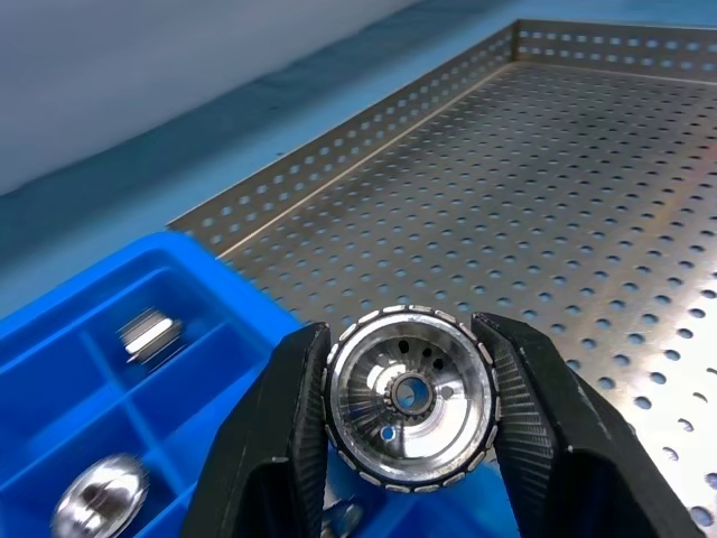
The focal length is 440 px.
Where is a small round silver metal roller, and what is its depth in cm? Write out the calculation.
Pixel: (411, 404)
Edges: (411, 306), (411, 490)
Span in pixels = 490 - 306 = 184 px
Real span ≈ 3.8 cm
Distance = focal length · real span / span in pixels = 440 · 3.8 / 184 = 9.1 cm
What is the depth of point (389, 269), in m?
0.271
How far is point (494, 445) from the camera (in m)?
0.094
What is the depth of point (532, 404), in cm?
7.2
